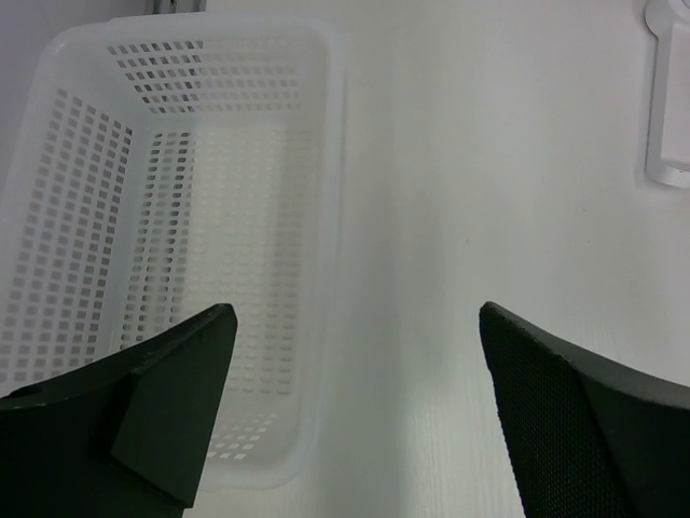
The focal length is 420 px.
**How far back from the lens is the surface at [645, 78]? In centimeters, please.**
It's roughly 40.0 cm from the lens.

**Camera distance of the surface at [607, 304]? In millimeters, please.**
360 mm, roughly.

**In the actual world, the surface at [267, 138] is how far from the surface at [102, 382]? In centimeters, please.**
approx 37.6 cm

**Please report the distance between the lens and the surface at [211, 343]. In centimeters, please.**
Close to 12.8 cm.

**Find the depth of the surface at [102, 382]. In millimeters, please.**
The surface at [102, 382] sits about 80 mm away.

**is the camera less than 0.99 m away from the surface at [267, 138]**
Yes.

